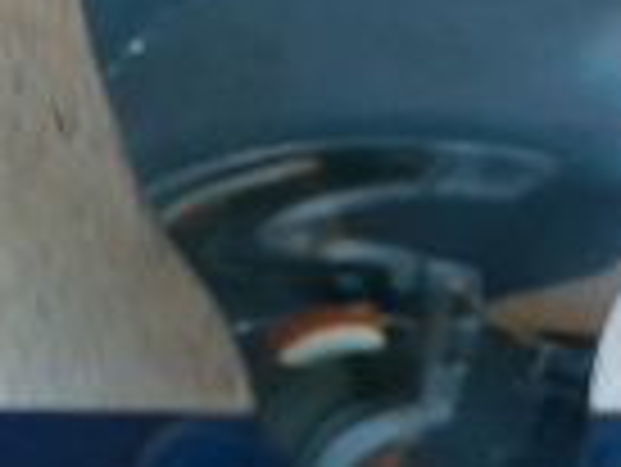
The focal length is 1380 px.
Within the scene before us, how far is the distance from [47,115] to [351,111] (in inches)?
6.52

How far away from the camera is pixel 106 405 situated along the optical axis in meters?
0.260

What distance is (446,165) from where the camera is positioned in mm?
108

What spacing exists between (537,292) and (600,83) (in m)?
0.017

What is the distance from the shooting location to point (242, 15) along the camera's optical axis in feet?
0.354

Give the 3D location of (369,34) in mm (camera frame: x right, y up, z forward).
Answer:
(5, 16, 108)

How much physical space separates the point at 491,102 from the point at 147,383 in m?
0.163

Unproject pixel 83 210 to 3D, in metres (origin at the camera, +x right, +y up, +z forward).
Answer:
(-0.043, 0.004, 0.263)

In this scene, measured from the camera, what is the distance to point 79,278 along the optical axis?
10.30 inches

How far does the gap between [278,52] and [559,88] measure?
0.022 meters

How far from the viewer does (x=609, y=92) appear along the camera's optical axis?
10.8 cm

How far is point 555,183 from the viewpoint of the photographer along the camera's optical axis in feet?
0.354

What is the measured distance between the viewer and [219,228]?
0.108m

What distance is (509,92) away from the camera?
108 millimetres

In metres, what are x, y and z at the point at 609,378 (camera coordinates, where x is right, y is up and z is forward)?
(0.056, -0.027, 0.259)

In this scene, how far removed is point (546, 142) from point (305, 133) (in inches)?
0.73

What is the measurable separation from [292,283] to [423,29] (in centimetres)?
2.2

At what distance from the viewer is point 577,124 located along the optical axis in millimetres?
108
